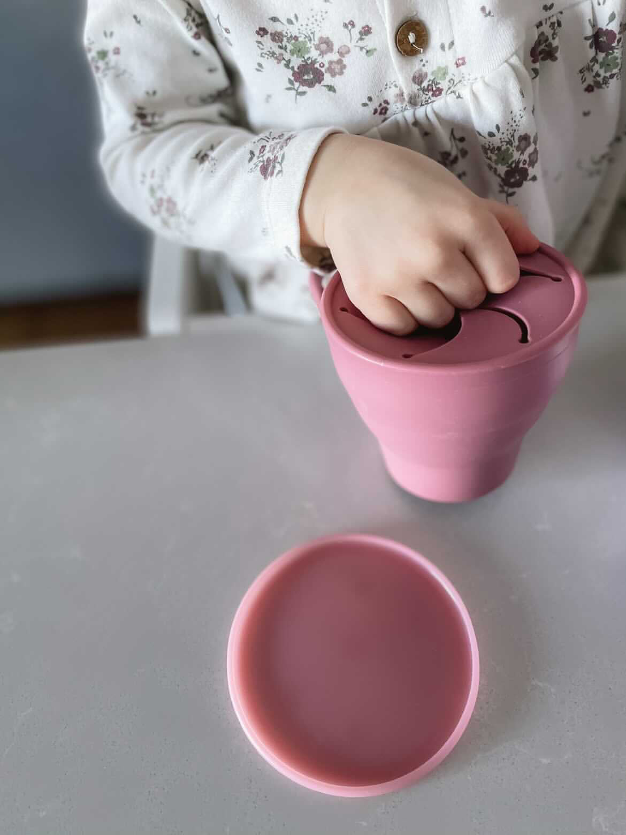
Width across the pink silicone snack cup located at x=458, y=377, please. (in cm) Format: JSON -> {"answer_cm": 8.9}
Find the depth of the pink silicone snack cup located at x=458, y=377. (in cm) Format: JSON -> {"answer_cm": 29.7}
How far are the dark pink cup lid located at x=352, y=666 and the sleeve cuff located at x=291, y=197 from each other, in cm? Format: JSON -> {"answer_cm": 18.1}
